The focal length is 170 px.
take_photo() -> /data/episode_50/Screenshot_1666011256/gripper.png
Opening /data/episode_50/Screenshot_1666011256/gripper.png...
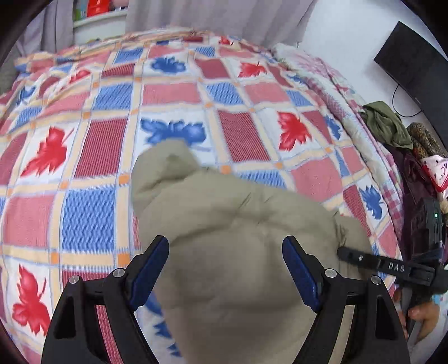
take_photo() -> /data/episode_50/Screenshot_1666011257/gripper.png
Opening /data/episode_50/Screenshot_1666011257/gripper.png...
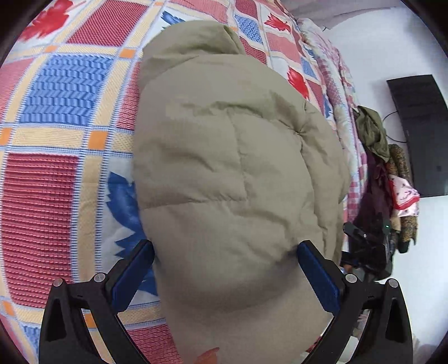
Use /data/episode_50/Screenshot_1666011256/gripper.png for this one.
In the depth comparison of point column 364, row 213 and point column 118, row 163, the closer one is point column 118, row 163.
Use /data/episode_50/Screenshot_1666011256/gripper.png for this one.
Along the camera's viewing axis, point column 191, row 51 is 448 millimetres out.
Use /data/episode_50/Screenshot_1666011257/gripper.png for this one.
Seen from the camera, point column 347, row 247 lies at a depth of 465 millimetres.
